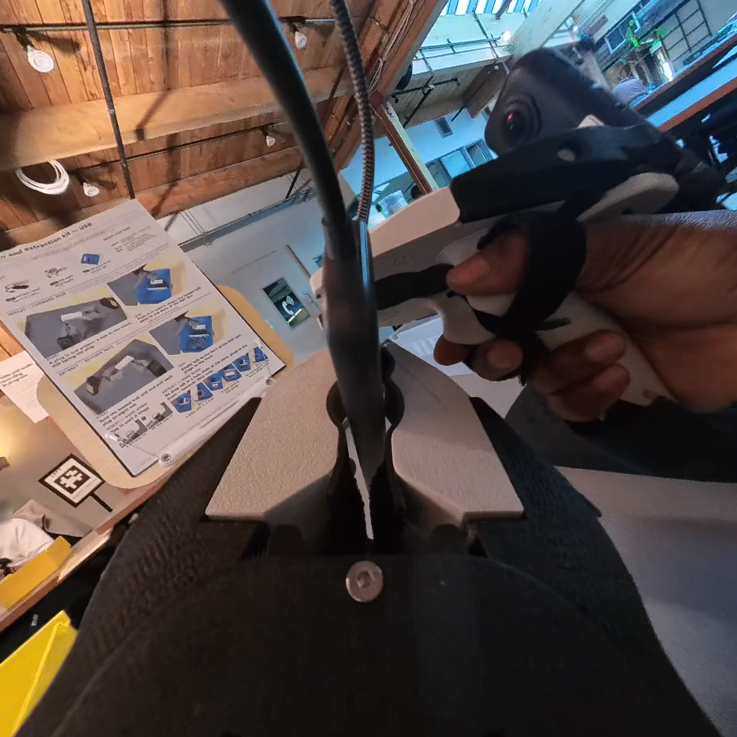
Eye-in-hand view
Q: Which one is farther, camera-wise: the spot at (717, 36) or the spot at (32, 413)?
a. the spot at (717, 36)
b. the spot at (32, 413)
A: a.
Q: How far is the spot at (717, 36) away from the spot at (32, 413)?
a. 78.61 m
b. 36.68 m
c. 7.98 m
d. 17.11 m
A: c.
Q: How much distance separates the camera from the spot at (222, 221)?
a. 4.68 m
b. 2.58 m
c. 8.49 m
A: a.
